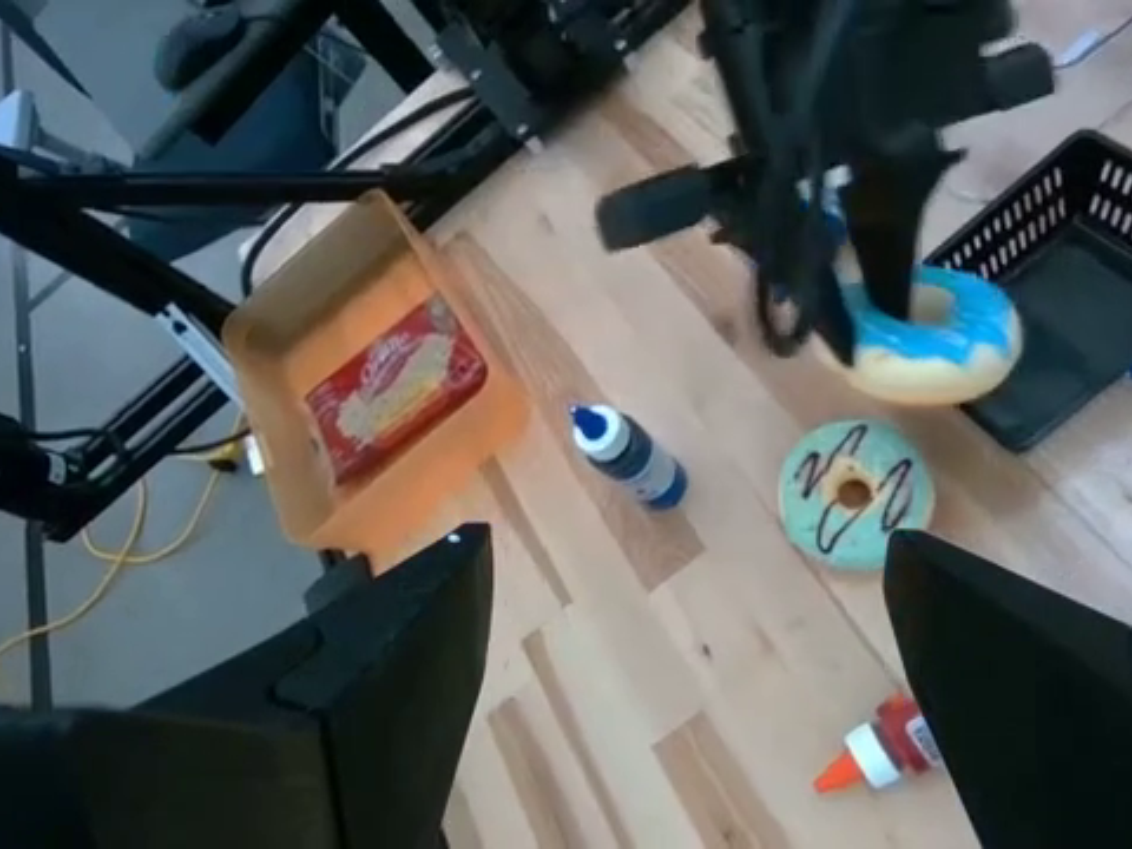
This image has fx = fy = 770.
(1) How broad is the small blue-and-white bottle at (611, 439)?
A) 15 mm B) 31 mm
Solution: B)
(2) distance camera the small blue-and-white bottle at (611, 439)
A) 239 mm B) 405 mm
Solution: B)
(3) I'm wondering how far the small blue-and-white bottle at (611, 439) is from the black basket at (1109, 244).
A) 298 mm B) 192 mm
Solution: A)
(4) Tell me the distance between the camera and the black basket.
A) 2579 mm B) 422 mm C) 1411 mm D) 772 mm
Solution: B)
